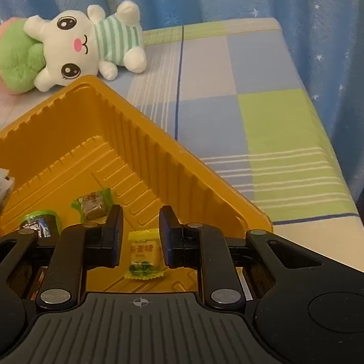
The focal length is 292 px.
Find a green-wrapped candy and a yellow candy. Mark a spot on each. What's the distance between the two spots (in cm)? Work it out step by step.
Green-wrapped candy: at (94, 203), depth ≈ 26.4 cm
Yellow candy: at (143, 255), depth ≈ 21.3 cm
Offset in the image plane ≈ 5.4 cm
Depth offset = 26.4 - 21.3 = 5.1 cm
Distance = √(offset in the image plane² + depth offset²) = √(5.4² + 5.1²) = 7.4 cm
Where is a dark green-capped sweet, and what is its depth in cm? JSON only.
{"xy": [38, 222], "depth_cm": 25.9}
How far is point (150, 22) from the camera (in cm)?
61.3
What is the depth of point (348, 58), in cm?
57.2
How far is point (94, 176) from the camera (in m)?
0.310
